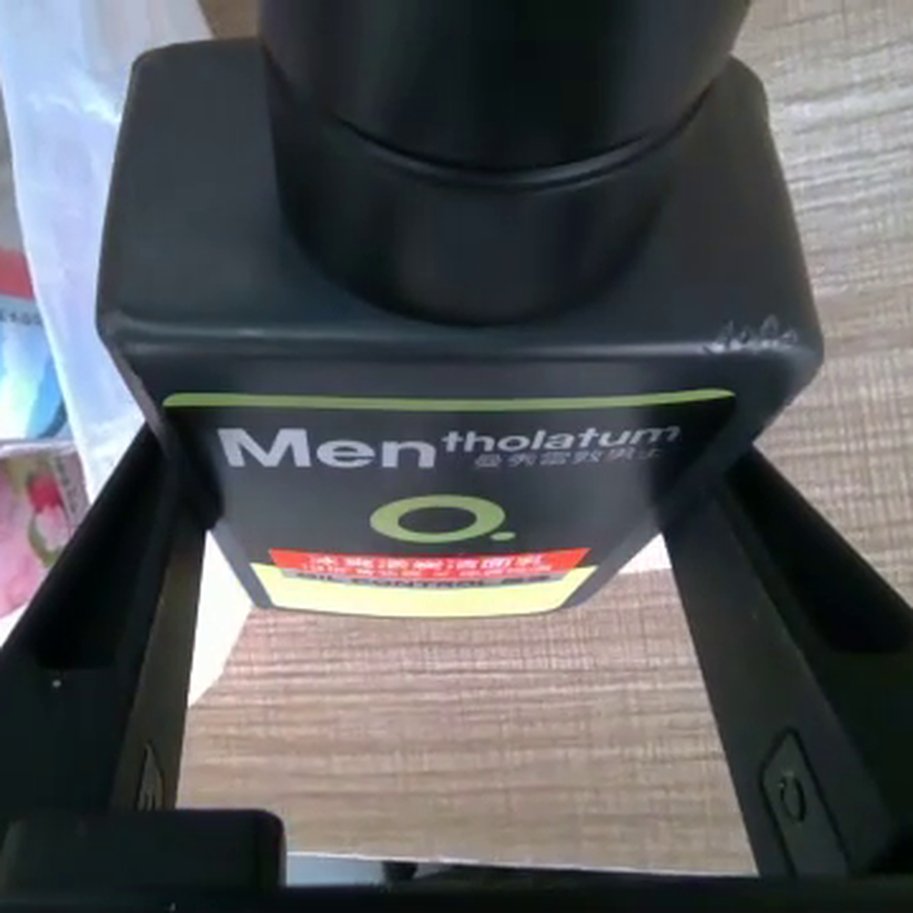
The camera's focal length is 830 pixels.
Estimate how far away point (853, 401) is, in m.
0.199
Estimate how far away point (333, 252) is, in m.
0.069
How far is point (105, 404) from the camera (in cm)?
17.0
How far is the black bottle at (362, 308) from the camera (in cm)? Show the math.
Actual size ~ 6.2 cm
Opposite edges: (100, 308), (812, 308)
Apparent size = 812 - 100 = 712 px
Distance = focal length * actual size / apparent size = 830 * 6.2 / 712 = 7.2 cm
